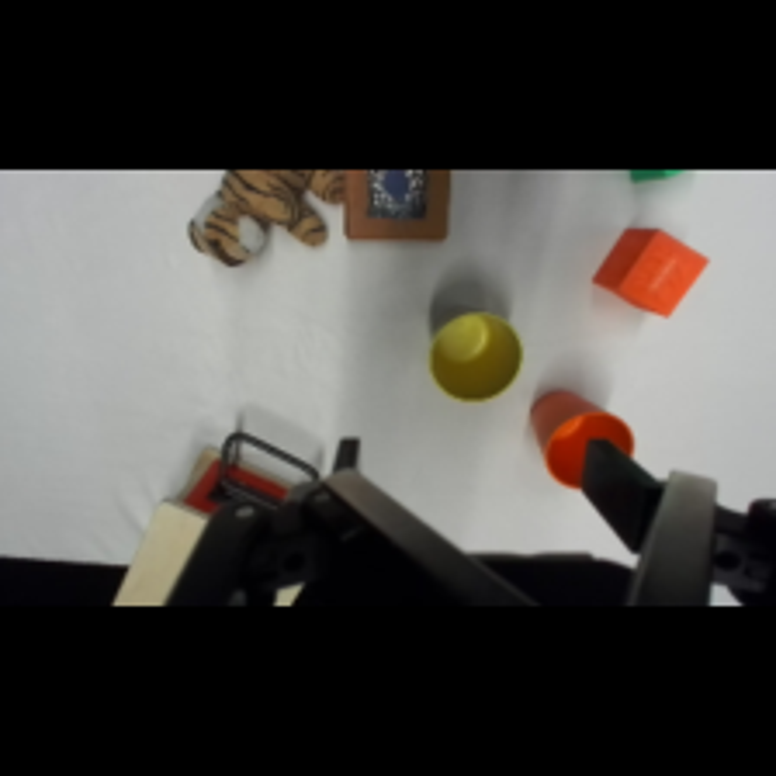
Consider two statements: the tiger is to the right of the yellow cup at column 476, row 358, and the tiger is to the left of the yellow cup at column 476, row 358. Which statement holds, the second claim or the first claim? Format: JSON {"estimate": "the second claim"}
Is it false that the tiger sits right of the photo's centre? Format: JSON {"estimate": "yes"}
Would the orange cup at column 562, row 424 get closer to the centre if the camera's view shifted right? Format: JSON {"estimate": "yes"}
